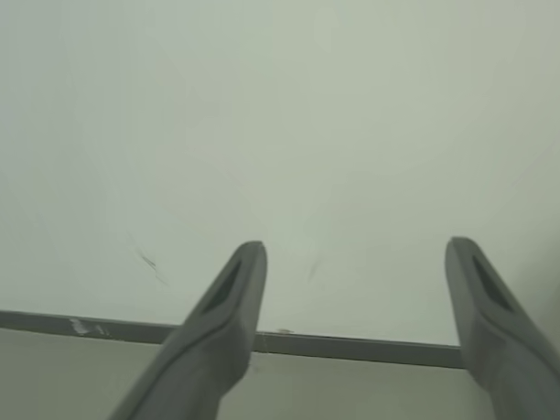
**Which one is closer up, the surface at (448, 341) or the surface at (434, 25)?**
the surface at (434, 25)

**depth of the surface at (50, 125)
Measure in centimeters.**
61.5 centimetres

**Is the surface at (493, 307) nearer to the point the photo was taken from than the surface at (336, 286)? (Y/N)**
Y

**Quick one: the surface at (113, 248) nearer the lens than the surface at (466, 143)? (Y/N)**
N

